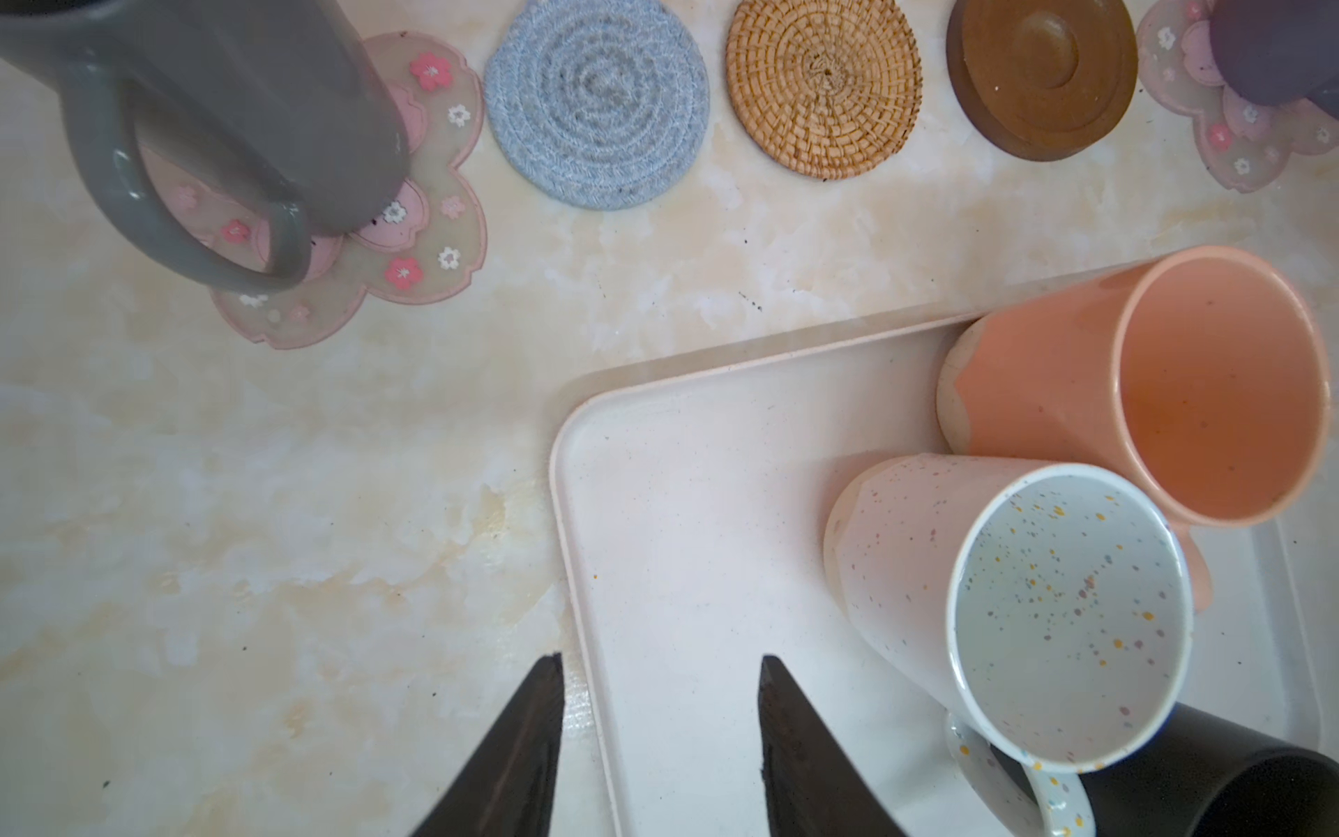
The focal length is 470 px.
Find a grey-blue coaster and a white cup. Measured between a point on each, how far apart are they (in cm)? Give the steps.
Grey-blue coaster: pixel (597, 71), depth ≈ 22.7 cm
White cup: pixel (1011, 579), depth ≈ 21.0 cm
Difference across the image ≈ 29.4 cm
Depth difference = 22.7 - 21.0 = 1.7 cm
Total distance = sqrt(difference across the image^2 + depth difference^2) = sqrt(29.4^2 + 1.7^2) = 29.4 cm
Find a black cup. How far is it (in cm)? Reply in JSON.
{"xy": [1215, 780], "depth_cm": 14.7}
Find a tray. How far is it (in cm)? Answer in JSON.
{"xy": [699, 469], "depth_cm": 22.7}
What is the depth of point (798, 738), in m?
0.071
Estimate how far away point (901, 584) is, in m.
0.161
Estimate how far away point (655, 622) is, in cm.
22.1
